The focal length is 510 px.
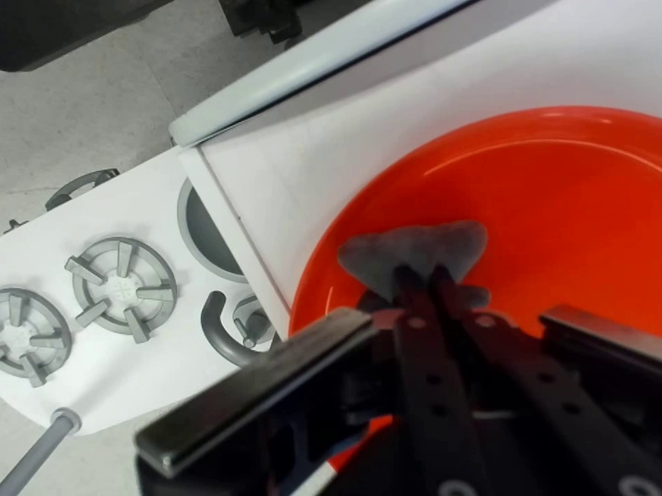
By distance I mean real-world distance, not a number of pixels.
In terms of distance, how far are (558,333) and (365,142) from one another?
99 mm

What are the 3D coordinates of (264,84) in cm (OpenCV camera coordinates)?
(-2.1, -5.1, 15.8)

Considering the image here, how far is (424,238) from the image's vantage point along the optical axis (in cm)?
17.0

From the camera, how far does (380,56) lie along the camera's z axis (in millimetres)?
176

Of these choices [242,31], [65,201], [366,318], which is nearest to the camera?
[366,318]

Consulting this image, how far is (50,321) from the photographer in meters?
0.657

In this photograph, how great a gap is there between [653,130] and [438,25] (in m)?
0.076

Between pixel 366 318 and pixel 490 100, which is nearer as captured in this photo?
pixel 366 318

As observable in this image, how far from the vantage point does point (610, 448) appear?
76mm

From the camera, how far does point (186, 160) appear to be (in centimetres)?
19.5

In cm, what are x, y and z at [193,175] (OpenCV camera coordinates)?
(-5.3, -2.8, 19.7)

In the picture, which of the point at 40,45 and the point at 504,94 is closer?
the point at 504,94

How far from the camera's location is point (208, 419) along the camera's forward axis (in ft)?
0.302

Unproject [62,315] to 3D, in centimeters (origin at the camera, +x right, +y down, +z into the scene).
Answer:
(-34.8, 8.8, 66.0)

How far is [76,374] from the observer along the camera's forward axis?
0.693 metres

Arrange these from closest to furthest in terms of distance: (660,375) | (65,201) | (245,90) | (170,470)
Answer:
(170,470) → (660,375) → (245,90) → (65,201)

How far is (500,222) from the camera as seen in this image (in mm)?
185

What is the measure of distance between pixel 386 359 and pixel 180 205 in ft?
1.712

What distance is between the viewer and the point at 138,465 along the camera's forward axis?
83 millimetres

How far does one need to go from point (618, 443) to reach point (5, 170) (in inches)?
48.67

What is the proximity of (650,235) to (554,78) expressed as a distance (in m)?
0.065

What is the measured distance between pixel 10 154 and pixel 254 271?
1.066 metres

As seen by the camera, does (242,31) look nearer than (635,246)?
No
